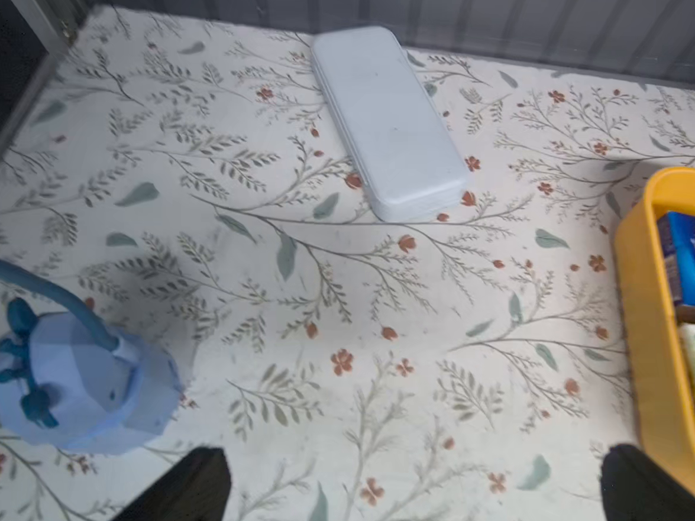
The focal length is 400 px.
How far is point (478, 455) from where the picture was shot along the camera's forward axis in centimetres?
26.7

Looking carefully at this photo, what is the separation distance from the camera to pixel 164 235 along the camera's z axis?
0.336 m

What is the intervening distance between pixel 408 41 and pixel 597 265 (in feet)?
1.053

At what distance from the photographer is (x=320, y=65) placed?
37.9 cm

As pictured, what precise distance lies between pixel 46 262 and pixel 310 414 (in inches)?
8.66

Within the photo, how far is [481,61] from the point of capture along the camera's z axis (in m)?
0.428

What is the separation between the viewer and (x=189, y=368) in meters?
0.295

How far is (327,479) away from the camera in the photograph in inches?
10.42

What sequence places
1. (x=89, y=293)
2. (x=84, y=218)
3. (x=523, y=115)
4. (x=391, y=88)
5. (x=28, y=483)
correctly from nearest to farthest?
(x=28, y=483), (x=89, y=293), (x=84, y=218), (x=391, y=88), (x=523, y=115)

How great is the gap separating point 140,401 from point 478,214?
0.901 ft

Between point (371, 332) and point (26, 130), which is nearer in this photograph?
point (371, 332)

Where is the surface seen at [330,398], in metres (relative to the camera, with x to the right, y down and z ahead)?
(-0.009, 0.088, 0.285)

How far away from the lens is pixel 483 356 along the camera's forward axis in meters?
0.294

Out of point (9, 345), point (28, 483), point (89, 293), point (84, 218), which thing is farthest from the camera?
point (84, 218)

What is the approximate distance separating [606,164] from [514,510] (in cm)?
31.3

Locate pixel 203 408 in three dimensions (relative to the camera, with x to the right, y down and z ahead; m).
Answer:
(-0.092, 0.090, 0.284)

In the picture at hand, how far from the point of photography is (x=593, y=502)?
25.3cm

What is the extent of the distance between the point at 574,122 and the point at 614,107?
0.064 m

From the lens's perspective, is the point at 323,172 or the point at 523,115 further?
the point at 523,115

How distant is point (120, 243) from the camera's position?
1.095 ft

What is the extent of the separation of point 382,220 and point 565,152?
208 millimetres

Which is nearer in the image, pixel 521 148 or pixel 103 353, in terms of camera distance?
pixel 103 353

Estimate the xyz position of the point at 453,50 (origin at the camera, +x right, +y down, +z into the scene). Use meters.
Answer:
(0.131, -0.241, 0.462)
